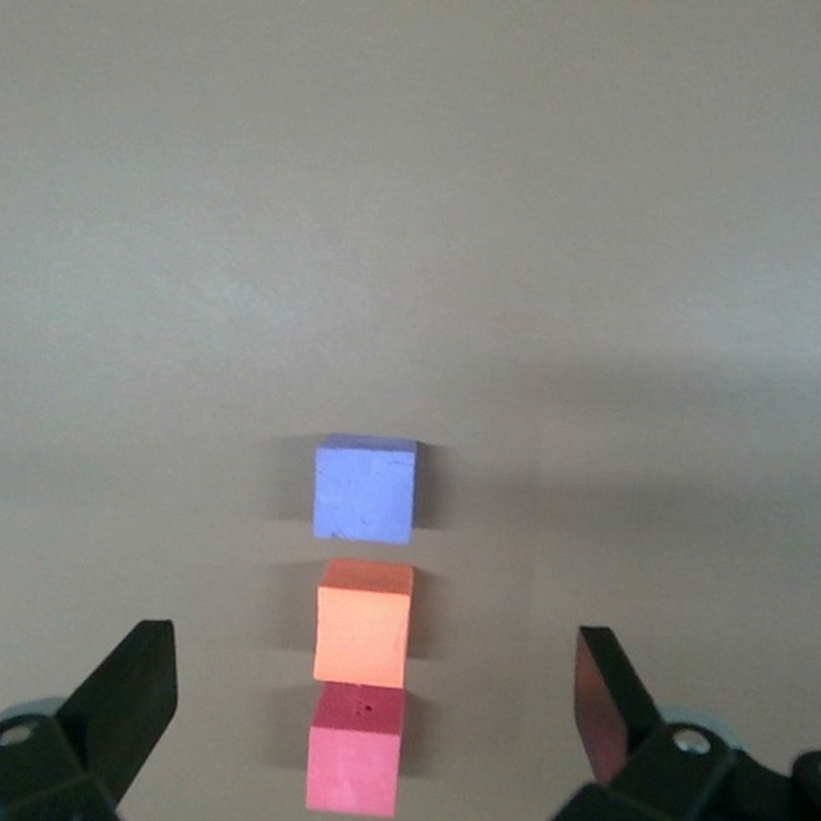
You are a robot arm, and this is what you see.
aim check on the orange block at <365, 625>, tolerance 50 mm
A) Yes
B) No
B
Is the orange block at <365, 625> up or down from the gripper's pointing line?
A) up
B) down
B
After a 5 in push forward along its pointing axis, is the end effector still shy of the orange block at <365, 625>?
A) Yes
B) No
A
